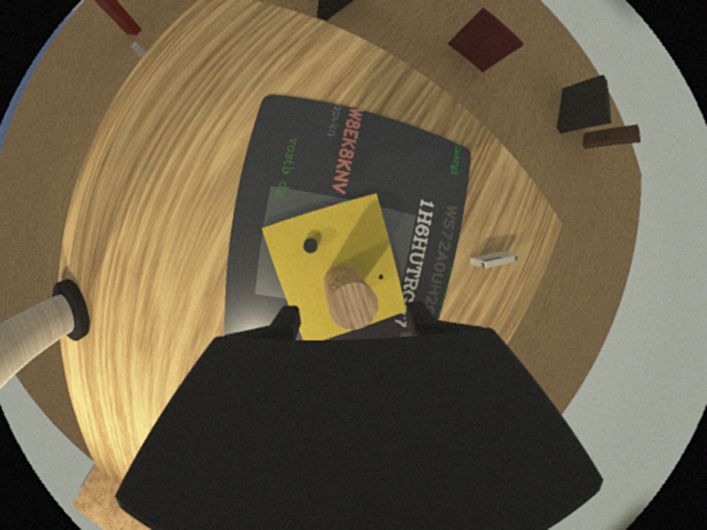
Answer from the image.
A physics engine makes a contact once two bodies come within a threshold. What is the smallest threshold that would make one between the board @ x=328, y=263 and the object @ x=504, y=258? 9.4 cm
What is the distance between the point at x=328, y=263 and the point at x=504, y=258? 19.3 cm
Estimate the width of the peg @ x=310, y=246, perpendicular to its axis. 1.3 cm
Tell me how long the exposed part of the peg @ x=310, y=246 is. 0.8 cm
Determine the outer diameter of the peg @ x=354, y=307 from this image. 3.3 cm
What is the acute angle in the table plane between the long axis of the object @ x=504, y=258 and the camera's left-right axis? 7°
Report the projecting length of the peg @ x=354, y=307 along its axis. 6.4 cm
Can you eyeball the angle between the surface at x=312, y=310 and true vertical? 90°
